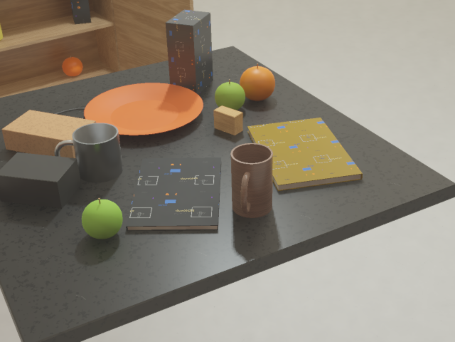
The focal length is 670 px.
In this image, the depth of the book @ column 176, row 195 is roughly 1.2 meters.
The range from the camera to the box @ column 42, row 133 is 1.3 meters.
As the crow flies, the mug @ column 96, row 155 to the surface at column 193, row 45 is 0.4 meters.
In the real scene, the book @ column 176, row 195 and the box @ column 42, row 133 are separated by 0.3 meters, point to point.
Relative to the camera, the mug @ column 96, row 155 sits at a depth of 1.2 meters.
In this photo, of the surface at column 214, row 123 and the surface at column 97, row 219, the one closer to the camera is the surface at column 97, row 219.
In camera coordinates, the surface at column 241, row 330 has a depth of 2.2 meters.
